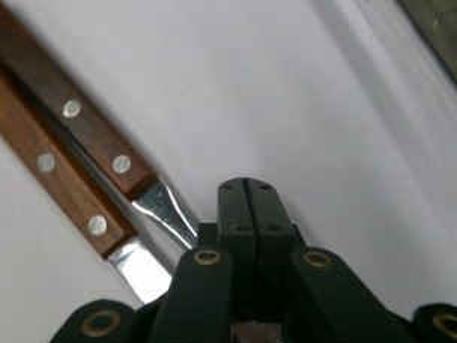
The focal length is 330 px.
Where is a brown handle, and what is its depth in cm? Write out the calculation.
Position in the image: (9, 41)
Opposite edges: (46, 106), (72, 81)
Size in pixels = sqrt((72 - 46)**2 + (106 - 81)**2) = 36 px
Actual size ~ 1.3 cm
Depth = focal length * actual size / size in pixels = 330 * 1.3 / 36 = 11.9 cm
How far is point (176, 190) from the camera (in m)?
0.111
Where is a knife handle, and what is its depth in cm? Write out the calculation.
Position in the image: (93, 214)
Opposite edges: (19, 157), (50, 132)
Size in pixels = sqrt((50 - 19)**2 + (157 - 132)**2) = 40 px
Actual size ~ 1.4 cm
Depth = focal length * actual size / size in pixels = 330 * 1.4 / 40 = 11.5 cm
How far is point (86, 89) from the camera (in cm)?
12.2
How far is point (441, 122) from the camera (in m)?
0.118
